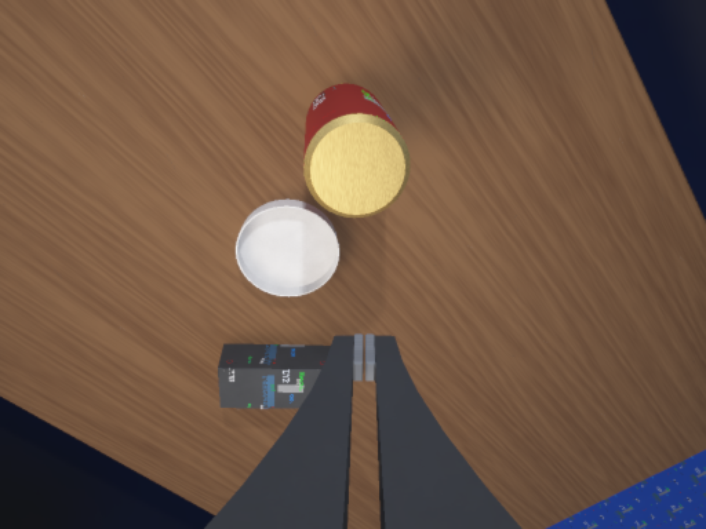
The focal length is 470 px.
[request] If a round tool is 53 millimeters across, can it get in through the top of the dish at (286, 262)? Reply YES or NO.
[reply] YES
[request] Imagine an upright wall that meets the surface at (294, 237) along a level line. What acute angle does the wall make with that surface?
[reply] 90°
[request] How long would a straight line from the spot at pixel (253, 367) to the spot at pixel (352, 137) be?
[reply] 278 millimeters
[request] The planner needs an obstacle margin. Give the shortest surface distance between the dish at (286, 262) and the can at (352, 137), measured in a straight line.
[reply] 44 millimeters
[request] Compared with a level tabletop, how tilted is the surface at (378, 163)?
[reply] 0°
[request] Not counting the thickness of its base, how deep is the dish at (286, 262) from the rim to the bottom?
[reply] 13 millimeters
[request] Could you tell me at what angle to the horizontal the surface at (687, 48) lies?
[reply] 90°
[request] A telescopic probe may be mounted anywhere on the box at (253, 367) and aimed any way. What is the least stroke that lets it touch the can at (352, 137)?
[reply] 201 millimeters
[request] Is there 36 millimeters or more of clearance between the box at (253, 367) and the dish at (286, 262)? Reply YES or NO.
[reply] YES
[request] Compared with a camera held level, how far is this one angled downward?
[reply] 60°
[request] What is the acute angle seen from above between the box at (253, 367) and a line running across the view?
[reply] 5°
